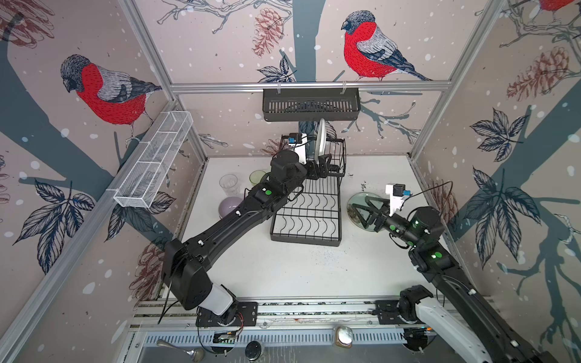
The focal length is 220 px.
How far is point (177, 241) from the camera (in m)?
0.443
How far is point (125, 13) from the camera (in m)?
0.727
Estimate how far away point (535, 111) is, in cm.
60.4
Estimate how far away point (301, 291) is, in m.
0.802
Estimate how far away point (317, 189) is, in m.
1.057
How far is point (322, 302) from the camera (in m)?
0.779
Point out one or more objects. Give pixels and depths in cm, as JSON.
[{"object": "clear glass tumbler", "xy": [229, 183], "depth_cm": 107.9}, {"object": "white wire mesh shelf", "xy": [143, 180], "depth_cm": 73.0}, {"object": "aluminium mounting rail", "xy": [169, 313], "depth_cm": 75.6}, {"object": "metal spoon", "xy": [196, 354], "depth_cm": 66.7}, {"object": "small metal cup", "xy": [343, 338], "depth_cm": 61.8}, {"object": "horizontal aluminium frame bar", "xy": [264, 85], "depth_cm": 96.3}]
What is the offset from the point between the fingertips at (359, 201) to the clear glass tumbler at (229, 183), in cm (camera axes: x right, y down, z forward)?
-53.5, -4.2, 36.8
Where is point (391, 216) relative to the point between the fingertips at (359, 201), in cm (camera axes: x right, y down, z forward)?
6.9, 3.5, -7.5
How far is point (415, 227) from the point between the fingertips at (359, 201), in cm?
18.6
